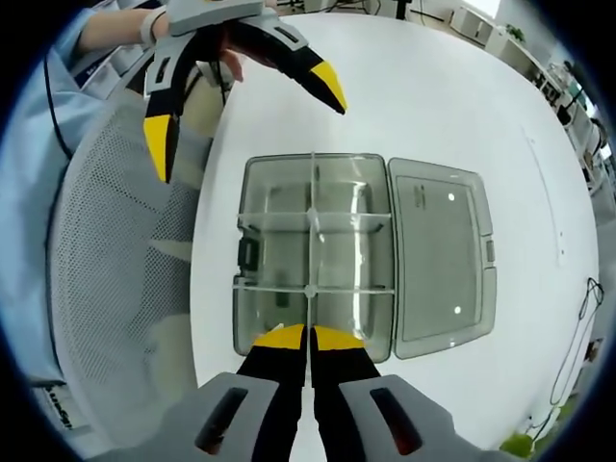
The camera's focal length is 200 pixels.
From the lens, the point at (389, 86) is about 0.223 meters away.
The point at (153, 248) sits 0.201 meters from the camera.
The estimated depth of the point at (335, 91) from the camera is 0.132 meters.
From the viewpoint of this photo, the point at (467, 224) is 0.150 meters away.
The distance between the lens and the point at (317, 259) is 0.182 meters.
